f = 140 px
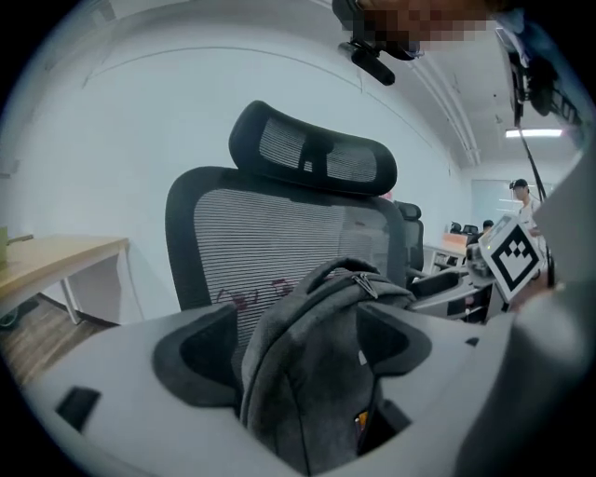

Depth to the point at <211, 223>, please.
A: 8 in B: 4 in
A
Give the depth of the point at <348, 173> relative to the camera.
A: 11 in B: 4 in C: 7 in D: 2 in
A
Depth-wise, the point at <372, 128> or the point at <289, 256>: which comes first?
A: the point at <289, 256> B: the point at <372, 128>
A
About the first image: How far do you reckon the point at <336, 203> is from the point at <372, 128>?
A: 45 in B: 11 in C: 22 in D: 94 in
A
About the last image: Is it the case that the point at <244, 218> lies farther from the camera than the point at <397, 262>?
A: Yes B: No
B
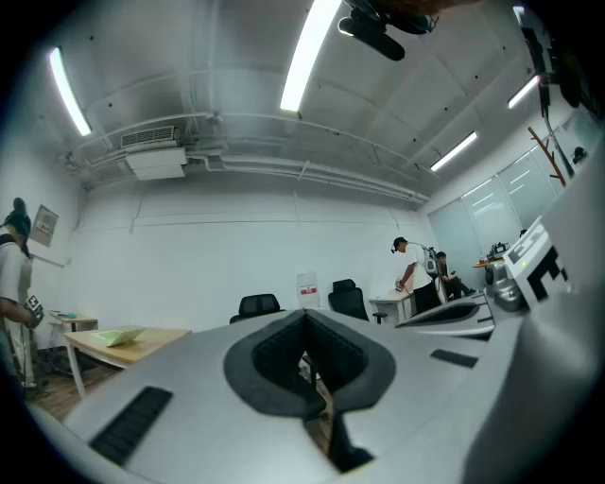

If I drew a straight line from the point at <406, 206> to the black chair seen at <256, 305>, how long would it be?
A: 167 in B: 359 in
A
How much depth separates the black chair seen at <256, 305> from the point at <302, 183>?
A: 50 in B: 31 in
A
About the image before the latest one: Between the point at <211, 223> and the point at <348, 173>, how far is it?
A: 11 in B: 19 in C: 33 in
A
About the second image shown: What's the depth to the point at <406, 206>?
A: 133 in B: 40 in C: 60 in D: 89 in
A
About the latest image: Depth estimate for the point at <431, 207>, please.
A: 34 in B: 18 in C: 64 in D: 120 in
D
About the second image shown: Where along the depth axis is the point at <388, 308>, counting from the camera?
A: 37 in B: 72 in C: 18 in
B
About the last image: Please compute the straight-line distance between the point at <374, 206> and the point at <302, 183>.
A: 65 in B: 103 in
A
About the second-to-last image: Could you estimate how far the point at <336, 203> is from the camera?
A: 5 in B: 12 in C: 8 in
B
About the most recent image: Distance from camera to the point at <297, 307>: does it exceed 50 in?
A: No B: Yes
B
